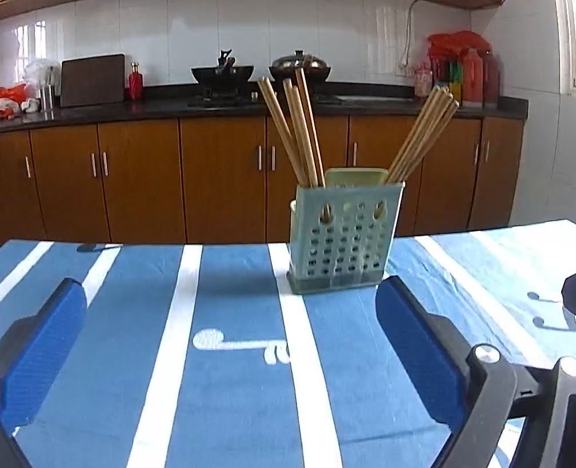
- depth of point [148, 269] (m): 0.48
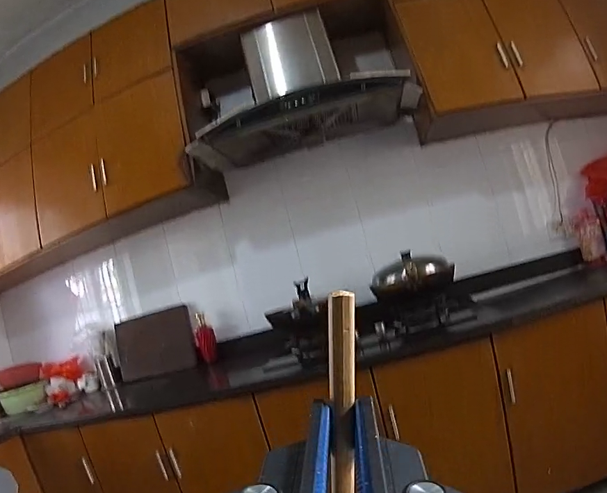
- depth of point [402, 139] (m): 1.86
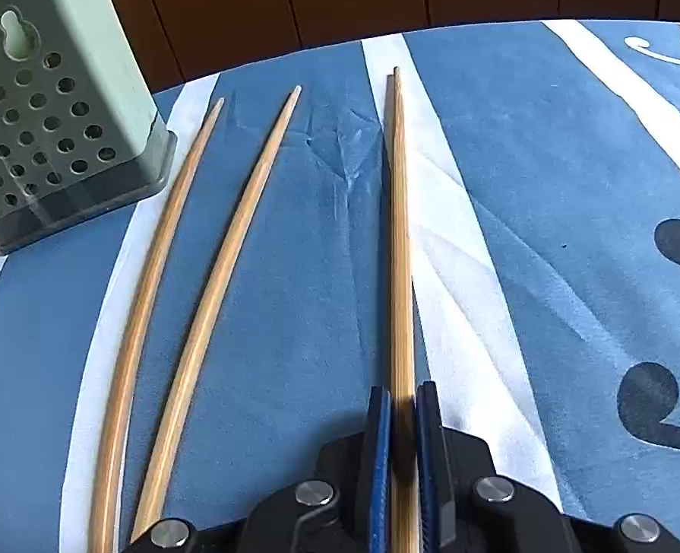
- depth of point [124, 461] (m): 0.14
